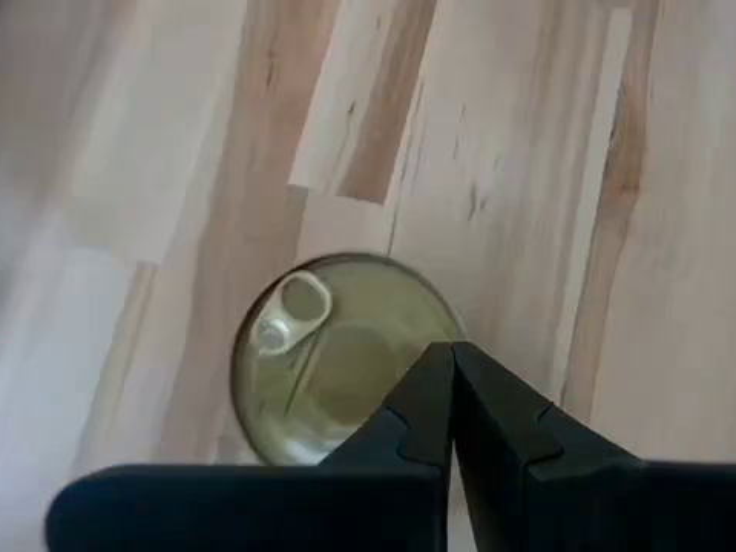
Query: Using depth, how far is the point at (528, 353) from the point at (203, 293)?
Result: 0.139 metres or so.
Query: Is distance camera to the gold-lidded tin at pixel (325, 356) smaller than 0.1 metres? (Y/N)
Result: N
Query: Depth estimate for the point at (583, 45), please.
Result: I'd estimate 0.215 metres.
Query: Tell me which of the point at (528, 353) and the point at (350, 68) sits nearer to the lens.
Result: The point at (528, 353) is closer to the camera.
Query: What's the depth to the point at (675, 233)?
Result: 0.196 metres, roughly.
